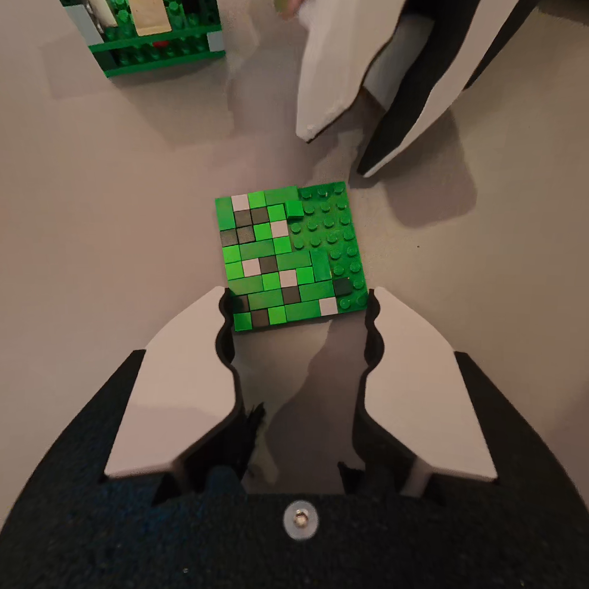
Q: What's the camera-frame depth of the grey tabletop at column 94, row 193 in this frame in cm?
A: ~15.3 centimetres
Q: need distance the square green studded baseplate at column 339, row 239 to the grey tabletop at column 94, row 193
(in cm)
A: ~12.3 centimetres
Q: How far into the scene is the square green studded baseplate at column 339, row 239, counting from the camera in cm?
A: ~14.8 centimetres
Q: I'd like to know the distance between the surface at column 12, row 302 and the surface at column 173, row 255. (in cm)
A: ~7.4 centimetres
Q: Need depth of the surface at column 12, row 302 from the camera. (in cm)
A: ~14.0 centimetres
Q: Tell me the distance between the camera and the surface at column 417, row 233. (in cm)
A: ~16.0 centimetres
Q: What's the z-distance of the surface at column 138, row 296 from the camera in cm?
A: ~14.4 centimetres
